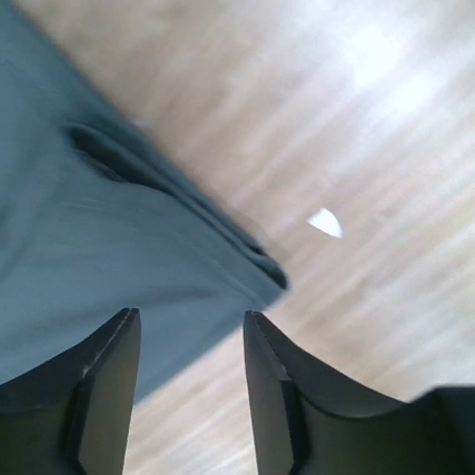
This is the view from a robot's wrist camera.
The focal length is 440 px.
Suppose you drive the end effector forward by 10 centimetres. Would you still come up short of the tiny white scrap located at (323, 219)? No.
